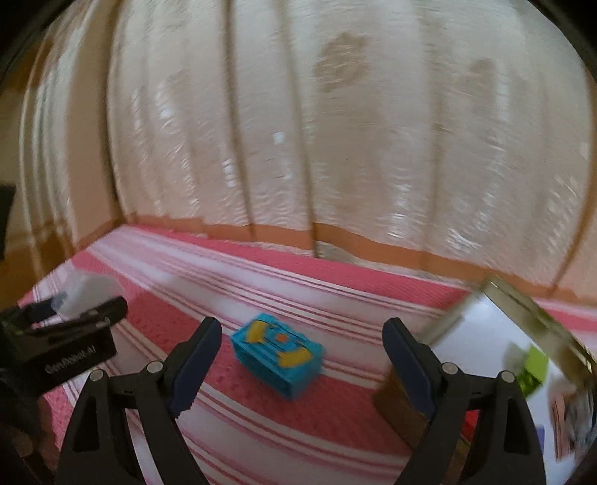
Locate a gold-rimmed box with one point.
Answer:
(522, 299)

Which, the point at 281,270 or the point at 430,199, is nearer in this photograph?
the point at 430,199

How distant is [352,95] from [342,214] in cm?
15.6

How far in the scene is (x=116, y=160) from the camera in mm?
361

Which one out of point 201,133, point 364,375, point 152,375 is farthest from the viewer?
point 201,133

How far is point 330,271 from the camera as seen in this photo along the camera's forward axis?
29.6cm

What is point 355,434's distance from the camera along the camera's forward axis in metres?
0.122

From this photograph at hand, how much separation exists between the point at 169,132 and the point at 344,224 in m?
0.319

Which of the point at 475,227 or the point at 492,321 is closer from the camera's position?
the point at 492,321

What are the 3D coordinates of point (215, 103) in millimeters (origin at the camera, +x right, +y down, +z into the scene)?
(-109, -197, 231)

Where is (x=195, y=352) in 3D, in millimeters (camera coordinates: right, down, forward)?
(-43, 39, 80)

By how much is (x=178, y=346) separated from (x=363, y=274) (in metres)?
0.250

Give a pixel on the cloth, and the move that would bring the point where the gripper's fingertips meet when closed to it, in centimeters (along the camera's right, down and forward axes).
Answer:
(261, 422), offset (-2.9, 8.1, 0.1)

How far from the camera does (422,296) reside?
0.823 feet

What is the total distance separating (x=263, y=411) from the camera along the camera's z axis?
0.455ft

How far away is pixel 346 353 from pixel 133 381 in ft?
0.551

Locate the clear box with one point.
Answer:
[86,289]

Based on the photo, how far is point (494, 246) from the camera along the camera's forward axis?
0.727ft

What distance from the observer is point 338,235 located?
320 millimetres

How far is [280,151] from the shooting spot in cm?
24.9
